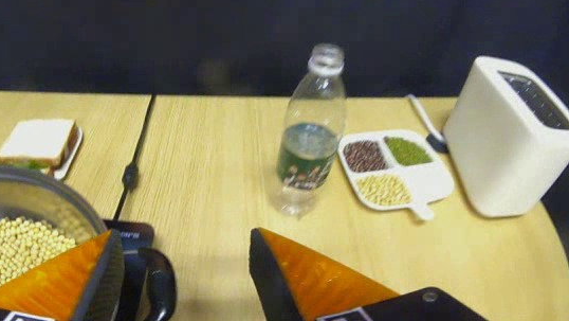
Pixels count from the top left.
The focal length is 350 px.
Of the desk at column 222, row 170 and the dark induction cooktop at column 138, row 229, the one nearer the lens is the dark induction cooktop.
Relative to the camera, the surface at column 220, row 81 sits at a depth of 65 cm.
When the surface at column 388, row 99 and the surface at column 113, row 68 are compared by camera distance, the farther is the surface at column 388, row 99.
The distance between the lens and the surface at column 150, row 87 is 62 cm.
The surface at column 453, row 20 has a depth from the camera of 65 cm.
